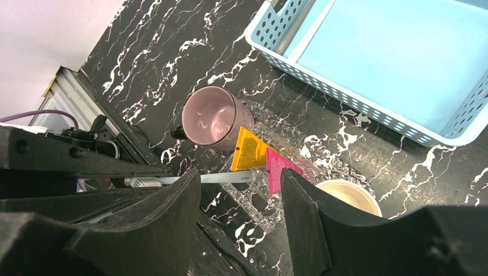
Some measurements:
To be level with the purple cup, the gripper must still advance 23.0 cm.
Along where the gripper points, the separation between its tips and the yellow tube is 8.3 cm.
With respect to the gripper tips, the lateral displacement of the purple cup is 3.8 cm to the left.
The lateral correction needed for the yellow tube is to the right.
